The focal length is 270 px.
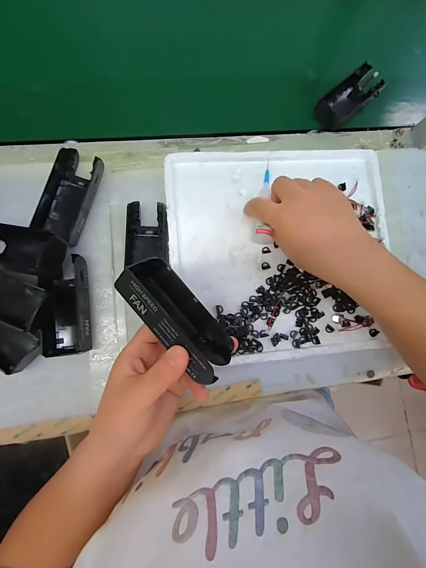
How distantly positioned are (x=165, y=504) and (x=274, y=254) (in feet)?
0.847

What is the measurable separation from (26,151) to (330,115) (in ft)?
1.296

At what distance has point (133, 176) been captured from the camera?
34.3cm

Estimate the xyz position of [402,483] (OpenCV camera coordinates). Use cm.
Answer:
(13.3, 14.0, 18.1)

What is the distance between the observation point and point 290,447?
0.693 ft

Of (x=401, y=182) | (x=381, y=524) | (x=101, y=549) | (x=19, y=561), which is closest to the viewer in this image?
(x=381, y=524)

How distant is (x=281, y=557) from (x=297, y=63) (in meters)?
0.708

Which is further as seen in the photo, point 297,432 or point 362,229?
point 362,229

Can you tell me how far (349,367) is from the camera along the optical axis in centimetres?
32.9

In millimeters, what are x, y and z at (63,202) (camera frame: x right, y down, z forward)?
(-179, -98, 332)

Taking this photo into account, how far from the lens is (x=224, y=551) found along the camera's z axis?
0.172 metres

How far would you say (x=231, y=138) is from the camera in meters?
0.356

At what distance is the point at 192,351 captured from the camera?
0.650ft

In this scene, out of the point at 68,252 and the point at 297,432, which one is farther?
the point at 68,252

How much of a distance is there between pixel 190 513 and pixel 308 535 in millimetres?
79

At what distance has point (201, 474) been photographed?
20.7 cm

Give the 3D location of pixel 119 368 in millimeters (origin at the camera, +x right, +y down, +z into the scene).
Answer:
(-77, 70, 226)

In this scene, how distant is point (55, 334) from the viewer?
31.2 centimetres

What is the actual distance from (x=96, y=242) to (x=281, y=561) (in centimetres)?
33.3

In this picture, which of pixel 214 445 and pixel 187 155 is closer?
pixel 214 445

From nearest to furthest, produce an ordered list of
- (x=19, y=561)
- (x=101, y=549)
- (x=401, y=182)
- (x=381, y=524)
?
1. (x=381, y=524)
2. (x=101, y=549)
3. (x=19, y=561)
4. (x=401, y=182)

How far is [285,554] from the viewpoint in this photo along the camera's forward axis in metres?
0.170

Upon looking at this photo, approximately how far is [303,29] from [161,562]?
73.3 cm
